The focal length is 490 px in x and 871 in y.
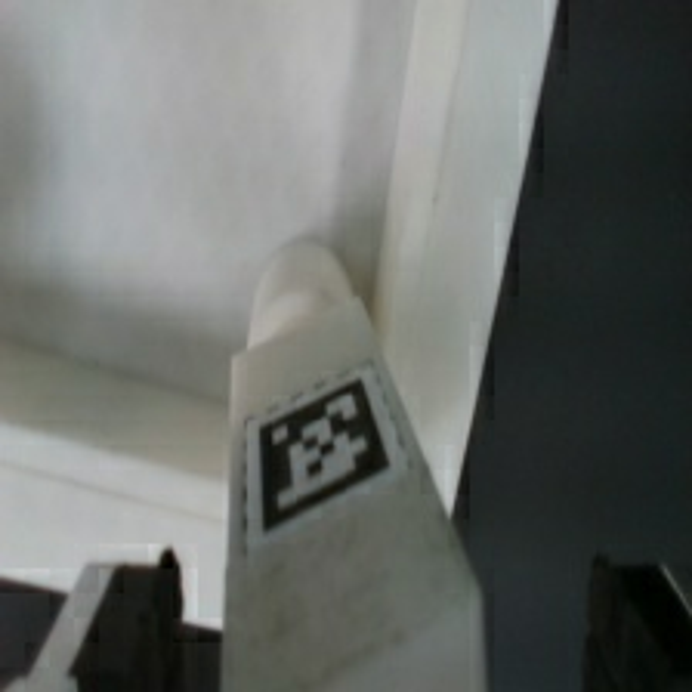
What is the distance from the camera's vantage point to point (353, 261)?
0.149 m

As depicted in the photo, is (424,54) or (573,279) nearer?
(424,54)

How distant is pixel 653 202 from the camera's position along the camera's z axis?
0.512 feet

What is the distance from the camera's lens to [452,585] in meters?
0.062

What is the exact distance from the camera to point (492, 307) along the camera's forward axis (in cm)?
12.8

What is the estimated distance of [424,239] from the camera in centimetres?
12.3

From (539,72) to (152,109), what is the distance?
3.98 inches

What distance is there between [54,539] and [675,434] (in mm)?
202

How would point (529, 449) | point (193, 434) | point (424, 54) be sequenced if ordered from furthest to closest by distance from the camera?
point (529, 449)
point (193, 434)
point (424, 54)

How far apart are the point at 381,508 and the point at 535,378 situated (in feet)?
0.356

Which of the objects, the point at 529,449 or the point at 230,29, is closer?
the point at 230,29

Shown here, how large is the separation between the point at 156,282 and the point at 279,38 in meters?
0.054

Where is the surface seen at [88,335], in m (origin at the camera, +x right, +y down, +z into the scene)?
(-0.079, -0.001, 0.147)

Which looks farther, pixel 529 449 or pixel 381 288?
pixel 529 449

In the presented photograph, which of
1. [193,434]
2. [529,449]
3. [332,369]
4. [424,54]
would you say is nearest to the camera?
[332,369]

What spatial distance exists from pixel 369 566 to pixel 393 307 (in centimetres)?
6.2

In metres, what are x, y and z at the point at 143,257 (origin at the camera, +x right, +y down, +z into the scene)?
(-0.061, -0.014, 0.144)

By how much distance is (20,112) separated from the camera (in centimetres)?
13.2

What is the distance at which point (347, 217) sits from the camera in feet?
0.481

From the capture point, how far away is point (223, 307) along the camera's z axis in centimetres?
14.9

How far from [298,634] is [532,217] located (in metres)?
0.118

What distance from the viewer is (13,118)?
0.132 m

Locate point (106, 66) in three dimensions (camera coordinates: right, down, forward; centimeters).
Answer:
(-6.6, -4.1, 13.2)
